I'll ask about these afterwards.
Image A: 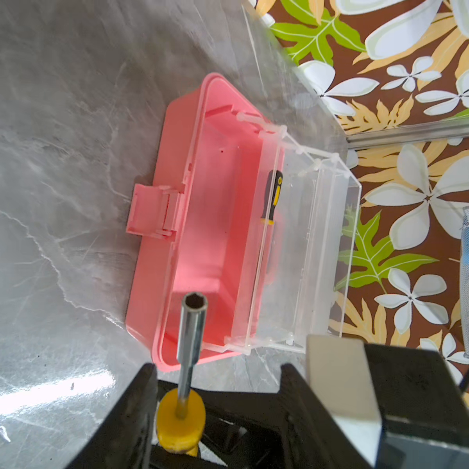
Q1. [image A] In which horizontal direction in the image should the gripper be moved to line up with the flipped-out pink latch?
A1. left

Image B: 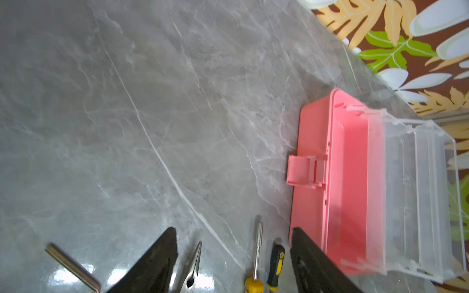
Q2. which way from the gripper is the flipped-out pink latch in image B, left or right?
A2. right

